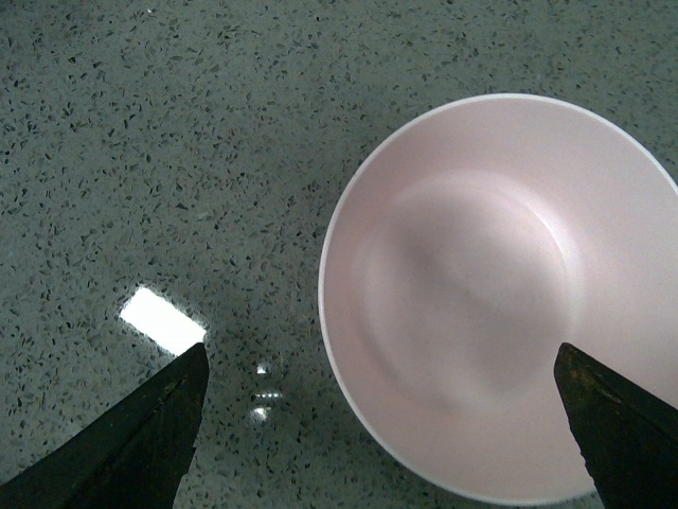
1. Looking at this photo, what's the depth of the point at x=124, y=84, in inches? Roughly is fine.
6
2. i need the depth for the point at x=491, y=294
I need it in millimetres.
164
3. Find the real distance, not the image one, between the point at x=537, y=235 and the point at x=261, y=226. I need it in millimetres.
108
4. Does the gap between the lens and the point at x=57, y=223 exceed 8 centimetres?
Yes.
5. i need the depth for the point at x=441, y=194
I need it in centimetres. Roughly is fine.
17
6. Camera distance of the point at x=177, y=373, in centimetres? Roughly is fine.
9
